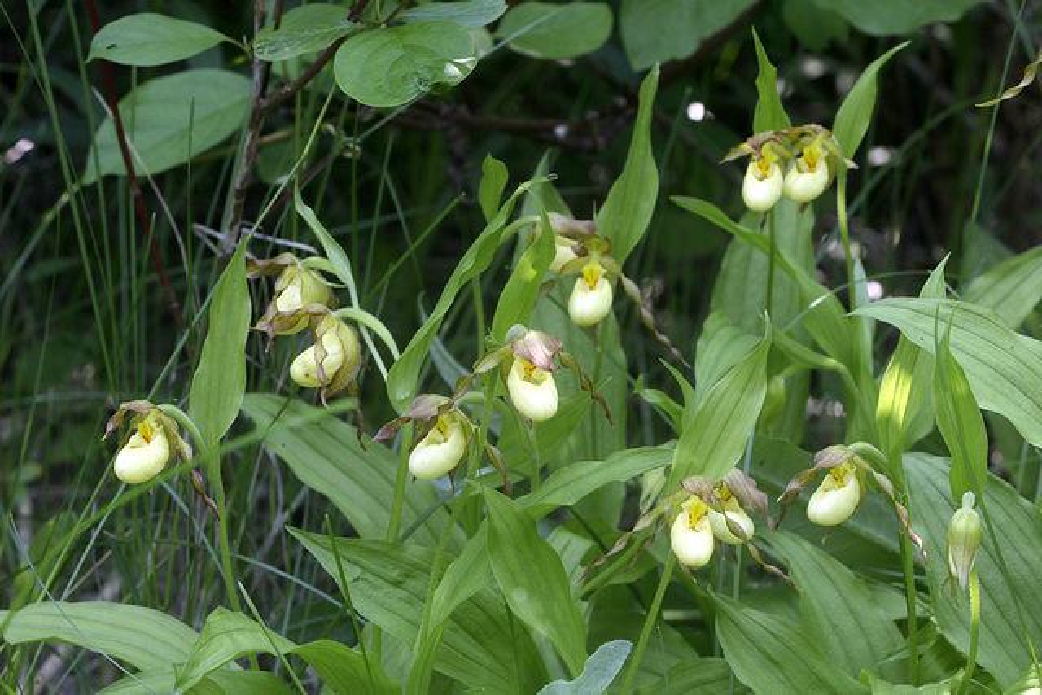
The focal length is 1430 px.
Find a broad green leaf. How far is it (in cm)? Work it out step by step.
Pixel: (443, 305)
Endpoints: (391, 402), (528, 181)
Apparent size = √((528 - 391)² + (402 - 181)²) = 260 px
Physical size ≈ 11.7 cm
Distance = focal length × physical size / apparent size = 1430 × 11.7 / 260 = 64.3 cm
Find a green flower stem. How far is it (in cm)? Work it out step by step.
Pixel: (218, 495)
Endpoints: (176, 406), (241, 611)
Apparent size = √((241 - 176)² + (611 - 406)²) = 215 px
Physical size ≈ 9.5 cm
Distance = focal length × physical size / apparent size = 1430 × 9.5 / 215 = 63.2 cm
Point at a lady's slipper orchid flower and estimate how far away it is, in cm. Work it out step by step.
Pixel: (963, 542)
Endpoints: (953, 594), (969, 492)
Apparent size = √((969 - 953)² + (594 - 492)²) = 103 px
Physical size ≈ 4.3 cm
Distance = focal length × physical size / apparent size = 1430 × 4.3 / 103 = 59.7 cm
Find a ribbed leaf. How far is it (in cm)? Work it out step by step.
Pixel: (401, 611)
Endpoints: (290, 529), (541, 682)
Apparent size = √((541 - 290)² + (682 - 529)²) = 294 px
Physical size ≈ 13.8 cm
Distance = focal length × physical size / apparent size = 1430 × 13.8 / 294 = 67.1 cm
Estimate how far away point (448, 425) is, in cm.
62.3
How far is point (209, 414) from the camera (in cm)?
65.7
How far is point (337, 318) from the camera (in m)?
0.653
